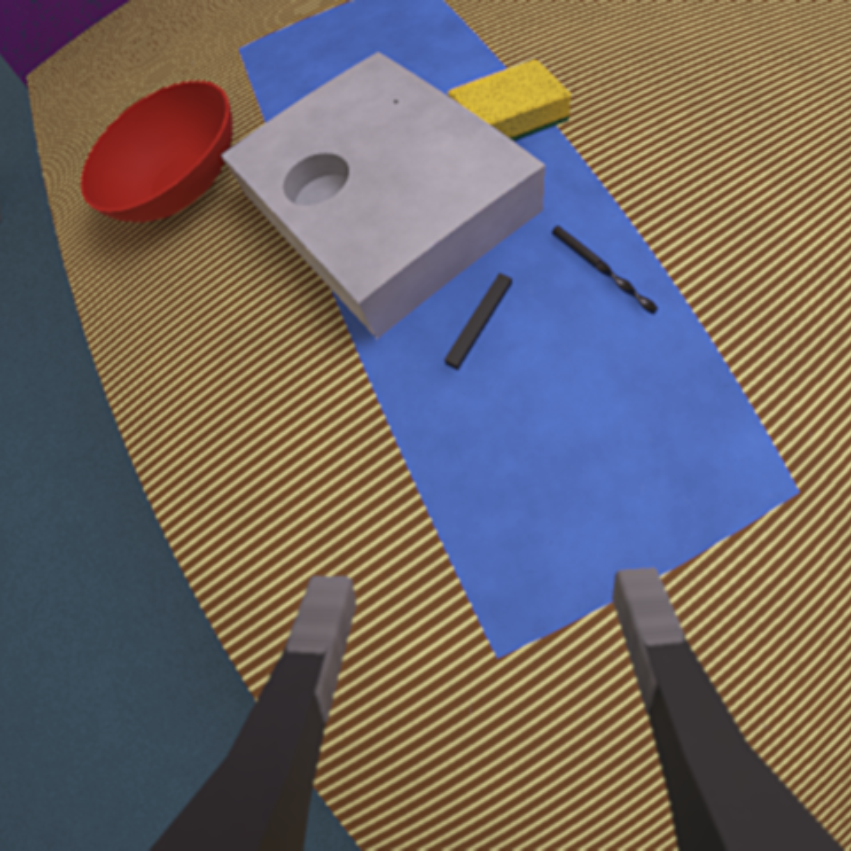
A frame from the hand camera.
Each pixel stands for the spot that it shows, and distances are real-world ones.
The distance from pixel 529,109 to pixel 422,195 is 13.1 cm.
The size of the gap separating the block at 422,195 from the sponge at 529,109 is 0.4 cm.
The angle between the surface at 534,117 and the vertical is 1 degree.
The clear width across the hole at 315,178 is 5.0 cm.
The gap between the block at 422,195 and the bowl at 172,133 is 0.8 cm.
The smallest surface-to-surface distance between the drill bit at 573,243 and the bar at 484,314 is 5.0 cm.
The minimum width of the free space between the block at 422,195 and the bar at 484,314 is 2.3 cm.
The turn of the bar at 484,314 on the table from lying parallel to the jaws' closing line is 59 degrees.
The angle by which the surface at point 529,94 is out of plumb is 89 degrees.
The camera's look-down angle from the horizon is 71 degrees.
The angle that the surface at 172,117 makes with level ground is 59 degrees.
